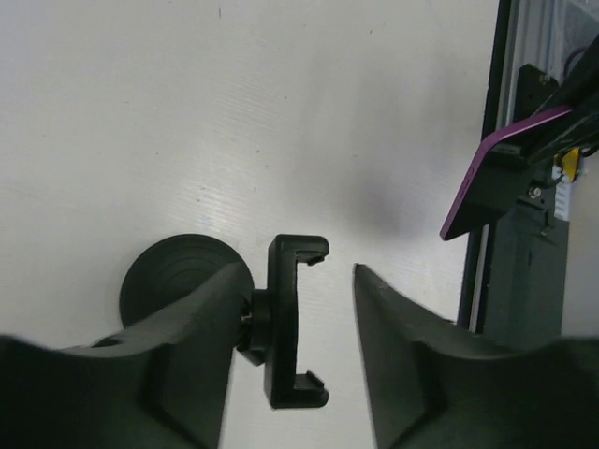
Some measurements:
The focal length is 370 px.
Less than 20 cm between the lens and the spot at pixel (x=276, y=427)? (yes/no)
No.

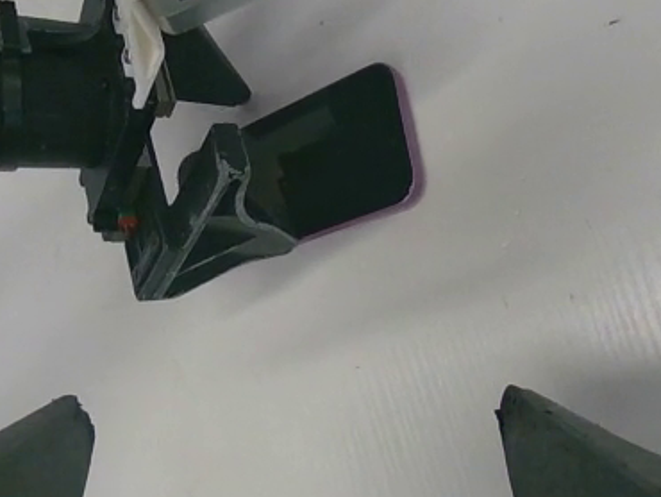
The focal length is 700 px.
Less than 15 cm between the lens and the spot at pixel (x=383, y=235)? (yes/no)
No.

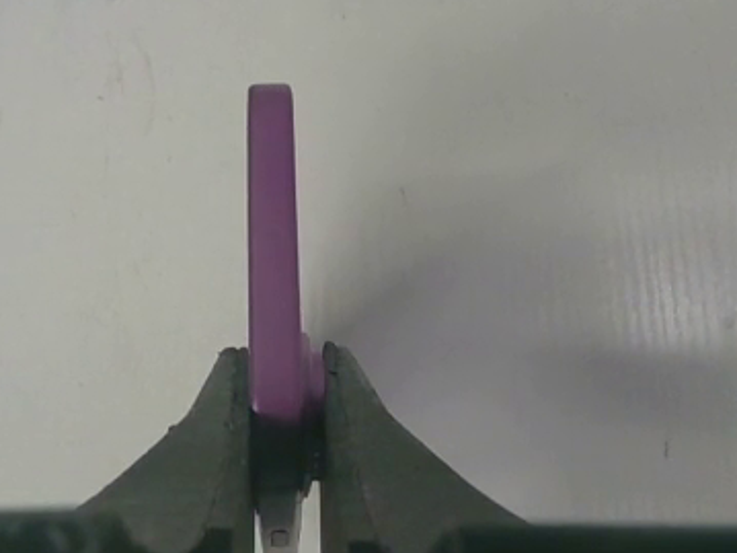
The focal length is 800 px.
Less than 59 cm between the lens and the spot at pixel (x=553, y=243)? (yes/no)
Yes.

